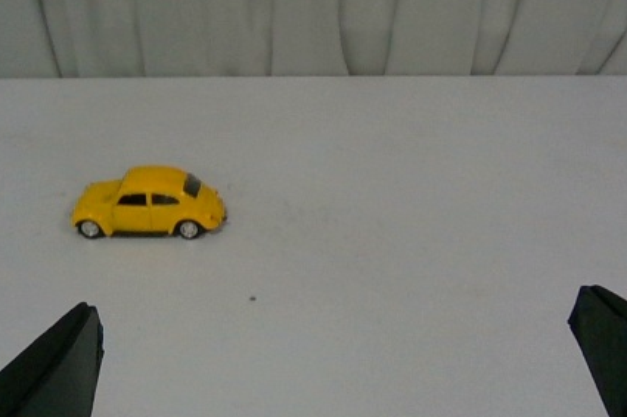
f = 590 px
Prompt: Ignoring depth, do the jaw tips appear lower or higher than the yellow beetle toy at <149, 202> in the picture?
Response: lower

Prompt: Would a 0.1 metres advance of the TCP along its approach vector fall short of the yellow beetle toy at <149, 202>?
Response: yes

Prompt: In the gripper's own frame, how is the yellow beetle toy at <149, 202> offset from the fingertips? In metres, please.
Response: left: 0.096 metres, down: 0.170 metres, forward: 0.297 metres

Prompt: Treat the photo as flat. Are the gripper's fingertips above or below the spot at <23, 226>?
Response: below

